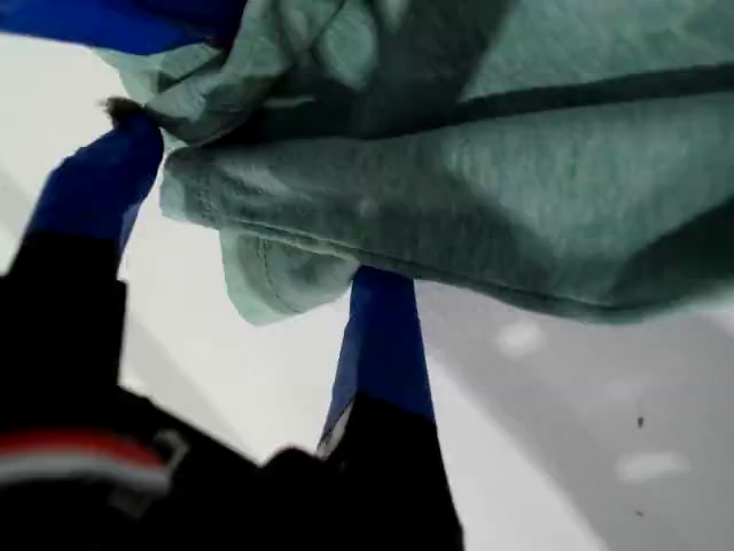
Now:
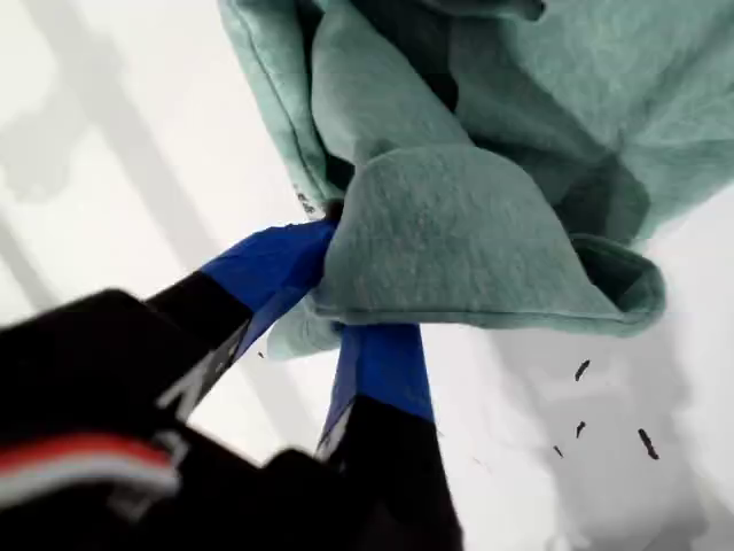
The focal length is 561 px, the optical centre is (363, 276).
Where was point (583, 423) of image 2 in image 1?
out of view
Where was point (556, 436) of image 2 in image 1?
out of view
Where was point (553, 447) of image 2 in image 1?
out of view
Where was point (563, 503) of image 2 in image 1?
out of view
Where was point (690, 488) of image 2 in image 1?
out of view
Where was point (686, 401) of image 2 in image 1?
out of view
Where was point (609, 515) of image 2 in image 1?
out of view
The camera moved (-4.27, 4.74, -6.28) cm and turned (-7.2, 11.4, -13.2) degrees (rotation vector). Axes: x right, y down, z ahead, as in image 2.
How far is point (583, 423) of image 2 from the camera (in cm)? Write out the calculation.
In image 1: out of view, so can't triangulate
Estimated depth ≈ 23.8 cm
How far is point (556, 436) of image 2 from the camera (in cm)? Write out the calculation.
In image 1: out of view, so can't triangulate
Estimated depth ≈ 24.8 cm
